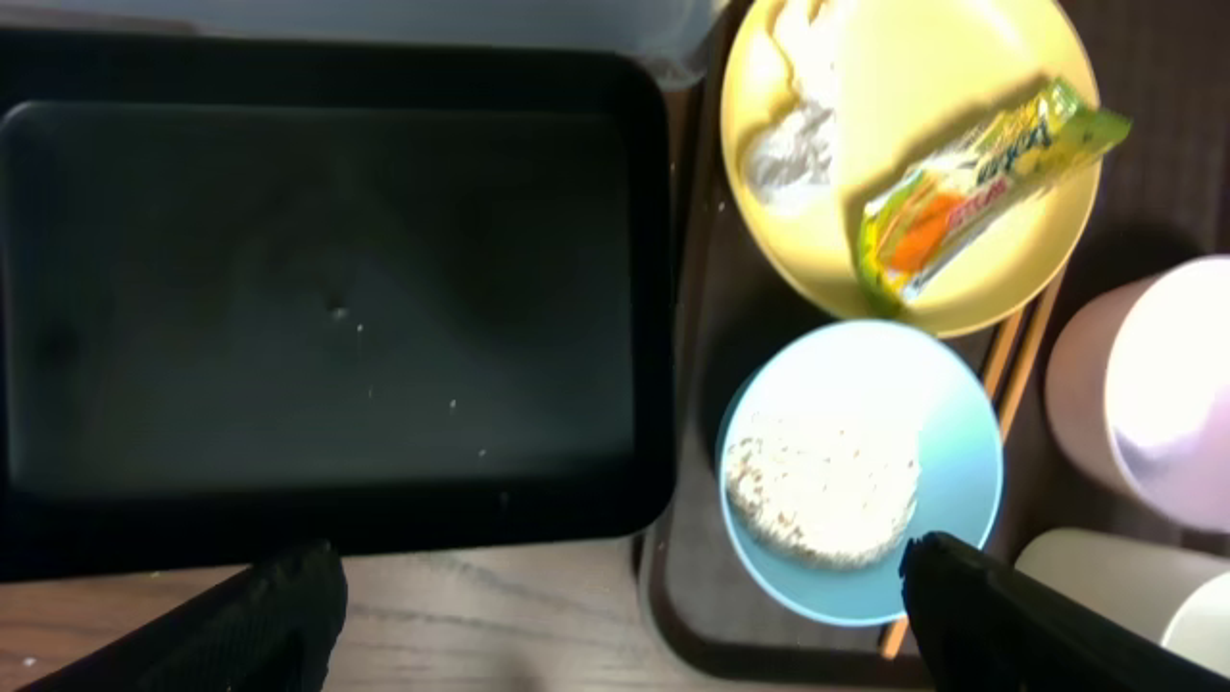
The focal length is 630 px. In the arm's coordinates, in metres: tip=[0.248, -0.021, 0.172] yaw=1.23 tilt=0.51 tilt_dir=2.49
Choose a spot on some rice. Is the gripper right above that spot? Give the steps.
Rice: at (821, 471)
Where the gripper would land: (548, 434)
Error right in the image ≈ 0.127 m
Error up in the image ≈ -0.019 m
Image right, in the arm's axes = (cos(yaw), sin(yaw)) = (cos(1.23), sin(1.23)) = (0.334, 0.942)
Image up, in the arm's axes = (-sin(yaw), cos(yaw)) = (-0.942, 0.334)
Move = error right * image right + error up * image up = 0.127 * (0.334, 0.942) + (-0.019) * (-0.942, 0.334) = (0.060, 0.113) m
Target = tip + move = (0.248, -0.021) + (0.060, 0.113) = (0.308, 0.092) m
Distance to move = sqrt(0.060^2 + 0.113^2) = 0.128 m
Lined up (within 0.02 m)? 0.128 >= 0.02, so no
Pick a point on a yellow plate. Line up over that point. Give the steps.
Yellow plate: at (946, 58)
Where the gripper would land: (548, 434)
Error right in the image ≈ 0.187 m
Error up in the image ≈ 0.178 m
Image right, in the arm's axes = (cos(yaw), sin(yaw)) = (cos(1.23), sin(1.23)) = (0.334, 0.942)
Image up, in the arm's axes = (-sin(yaw), cos(yaw)) = (-0.942, 0.334)
Move = error right * image right + error up * image up = 0.187 * (0.334, 0.942) + 0.178 * (-0.942, 0.334) = (-0.105, 0.236) m
Target = tip + move = (0.248, -0.021) + (-0.105, 0.236) = (0.143, 0.215) m
Distance to move = sqrt((-0.105)^2 + 0.236^2) = 0.258 m
Lined up already (within 0.02 m)? 0.258 >= 0.02, so no
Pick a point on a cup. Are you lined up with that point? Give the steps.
Cup: at (1138, 371)
Where the gripper would land: (548, 434)
Error right in the image ≈ 0.299 m
Error up in the image ≈ 0.028 m
Image right, in the arm's axes = (cos(yaw), sin(yaw)) = (cos(1.23), sin(1.23)) = (0.334, 0.942)
Image up, in the arm's axes = (-sin(yaw), cos(yaw)) = (-0.942, 0.334)
Move = error right * image right + error up * image up = 0.299 * (0.334, 0.942) + 0.028 * (-0.942, 0.334) = (0.073, 0.291) m
Target = tip + move = (0.248, -0.021) + (0.073, 0.291) = (0.321, 0.270) m
Distance to move = sqrt(0.073^2 + 0.291^2) = 0.300 m
Lined up (within 0.02 m)? 0.300 >= 0.02, so no
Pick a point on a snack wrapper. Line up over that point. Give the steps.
Snack wrapper: at (1048, 135)
Where the gripper would land: (548, 434)
Error right in the image ≈ 0.230 m
Error up in the image ≈ 0.139 m
Image right, in the arm's axes = (cos(yaw), sin(yaw)) = (cos(1.23), sin(1.23)) = (0.334, 0.942)
Image up, in the arm's axes = (-sin(yaw), cos(yaw)) = (-0.942, 0.334)
Move = error right * image right + error up * image up = 0.230 * (0.334, 0.942) + 0.139 * (-0.942, 0.334) = (-0.054, 0.263) m
Target = tip + move = (0.248, -0.021) + (-0.054, 0.263) = (0.194, 0.242) m
Distance to move = sqrt((-0.054)^2 + 0.263^2) = 0.268 m
Lined up already (within 0.02 m)? 0.268 >= 0.02, so no
